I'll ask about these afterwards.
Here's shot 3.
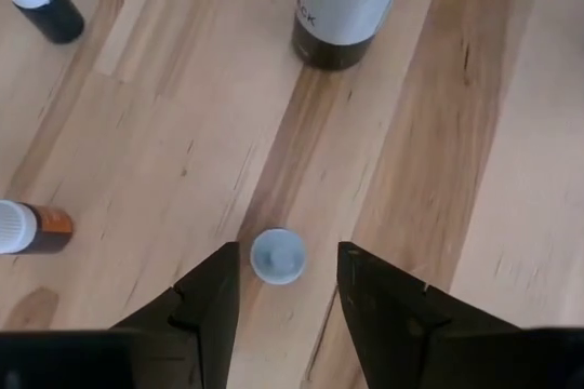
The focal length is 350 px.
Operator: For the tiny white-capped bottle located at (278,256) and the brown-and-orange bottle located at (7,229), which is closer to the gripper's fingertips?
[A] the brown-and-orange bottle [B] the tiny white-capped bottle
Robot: B
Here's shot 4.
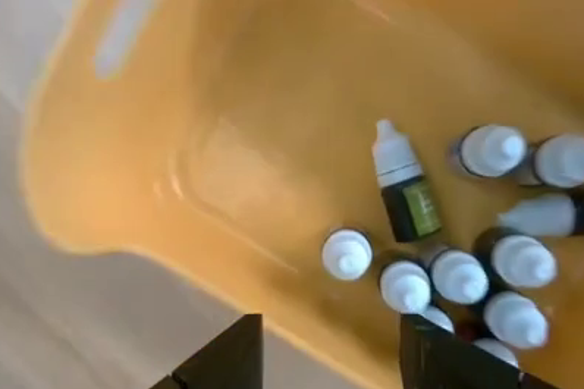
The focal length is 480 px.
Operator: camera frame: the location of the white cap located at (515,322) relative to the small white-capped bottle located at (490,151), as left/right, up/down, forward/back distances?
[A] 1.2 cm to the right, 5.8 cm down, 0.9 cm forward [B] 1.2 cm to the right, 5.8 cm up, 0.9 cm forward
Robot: A
